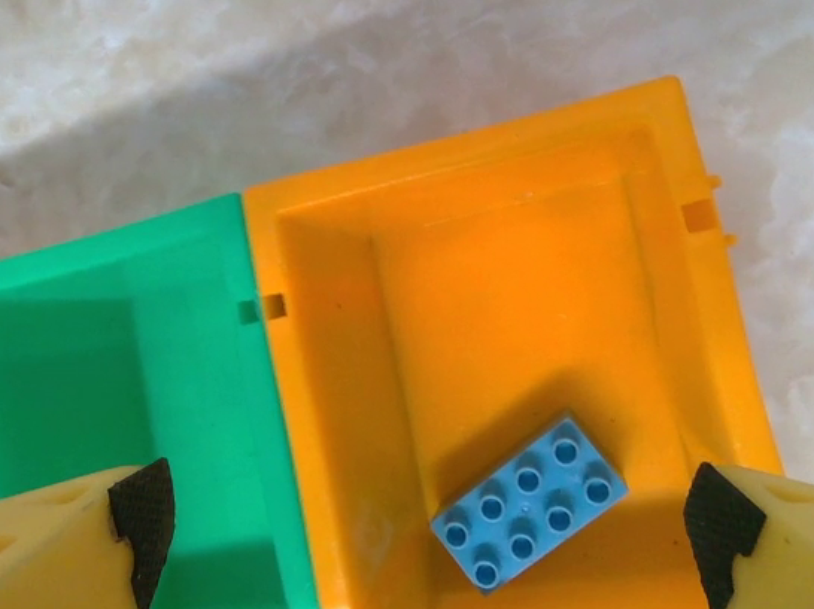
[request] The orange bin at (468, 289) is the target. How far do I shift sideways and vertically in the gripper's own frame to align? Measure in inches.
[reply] It's 0.7 inches to the right and 1.2 inches down.
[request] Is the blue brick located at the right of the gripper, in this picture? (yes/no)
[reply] yes
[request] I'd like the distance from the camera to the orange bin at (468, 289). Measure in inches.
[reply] Its depth is about 8.9 inches.
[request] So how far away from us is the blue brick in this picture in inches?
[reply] Somewhere near 7.8 inches.
